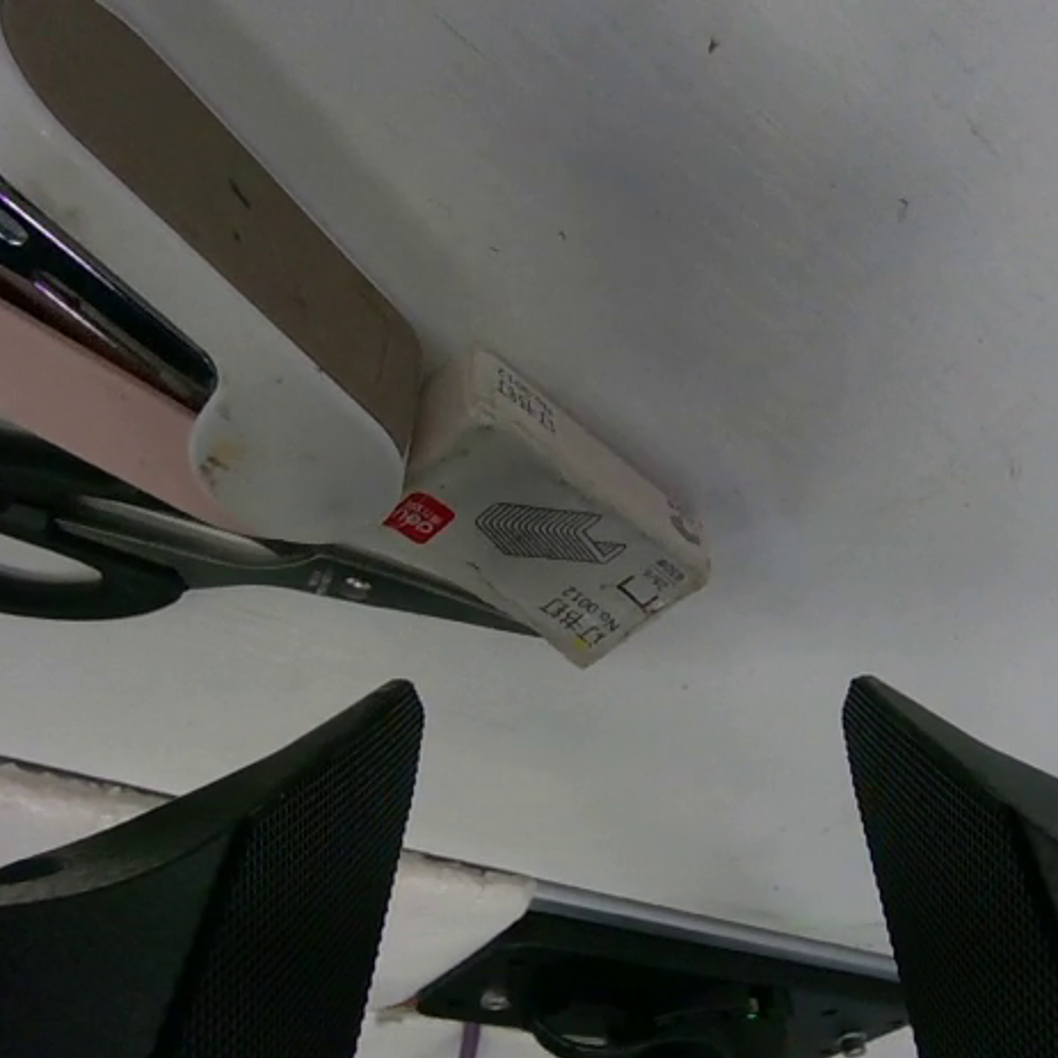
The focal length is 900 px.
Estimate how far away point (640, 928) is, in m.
0.300
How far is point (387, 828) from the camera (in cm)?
12.5
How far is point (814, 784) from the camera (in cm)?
23.9
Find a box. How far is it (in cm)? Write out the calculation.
Position in the image: (522, 508)
Edges: (474, 593), (598, 443)
Span in pixels = sqrt((598 - 474)^2 + (593 - 443)^2) = 195 px
True span ≈ 3.2 cm
Depth = focal length * true span / span in pixels = 900 * 3.2 / 195 = 14.8 cm
